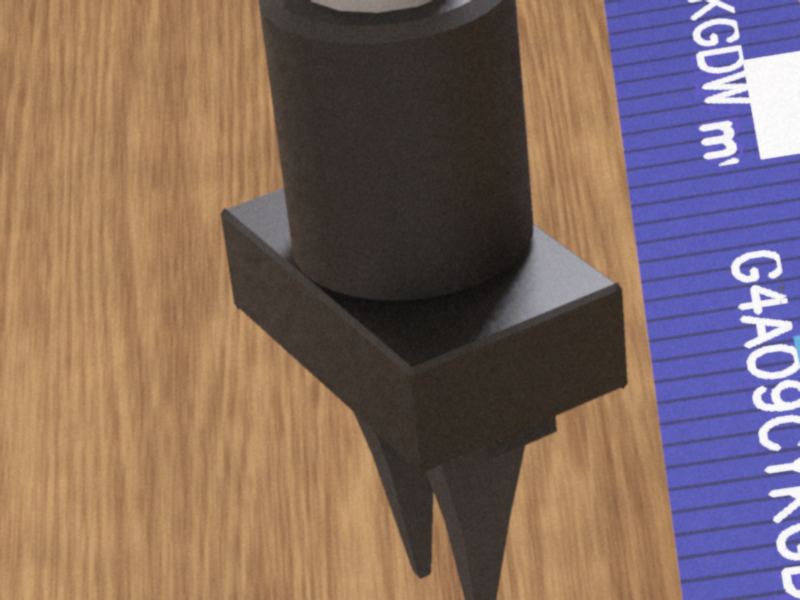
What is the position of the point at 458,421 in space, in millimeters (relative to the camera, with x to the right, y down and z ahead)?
(14, 29, 632)

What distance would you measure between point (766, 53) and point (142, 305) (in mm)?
1126

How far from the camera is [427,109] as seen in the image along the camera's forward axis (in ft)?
2.006

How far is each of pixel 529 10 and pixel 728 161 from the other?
1271mm

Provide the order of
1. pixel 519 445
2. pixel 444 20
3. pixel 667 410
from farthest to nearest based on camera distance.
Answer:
pixel 667 410 > pixel 519 445 > pixel 444 20

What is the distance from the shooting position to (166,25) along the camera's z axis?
2557mm

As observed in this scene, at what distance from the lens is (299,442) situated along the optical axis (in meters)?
2.170

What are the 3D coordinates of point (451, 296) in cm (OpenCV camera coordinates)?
(1.2, -0.1, 64.2)

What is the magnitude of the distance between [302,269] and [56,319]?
5.535 ft

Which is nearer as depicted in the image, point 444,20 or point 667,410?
point 444,20

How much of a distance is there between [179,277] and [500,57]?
1719 millimetres

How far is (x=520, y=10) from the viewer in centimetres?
247.5

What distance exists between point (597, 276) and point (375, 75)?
0.260 ft

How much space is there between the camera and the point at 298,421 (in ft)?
7.171

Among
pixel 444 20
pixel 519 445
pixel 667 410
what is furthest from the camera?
pixel 667 410

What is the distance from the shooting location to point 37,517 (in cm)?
216.9

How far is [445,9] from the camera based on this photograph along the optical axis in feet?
1.988

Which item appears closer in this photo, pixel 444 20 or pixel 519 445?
pixel 444 20

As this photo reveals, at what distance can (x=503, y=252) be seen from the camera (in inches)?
25.29

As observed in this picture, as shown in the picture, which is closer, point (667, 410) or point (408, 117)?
point (408, 117)

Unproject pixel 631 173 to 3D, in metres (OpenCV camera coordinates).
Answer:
(0.106, -0.058, 1.225)

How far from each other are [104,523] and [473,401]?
1549 millimetres

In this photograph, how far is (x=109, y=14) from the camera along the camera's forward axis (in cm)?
258.4
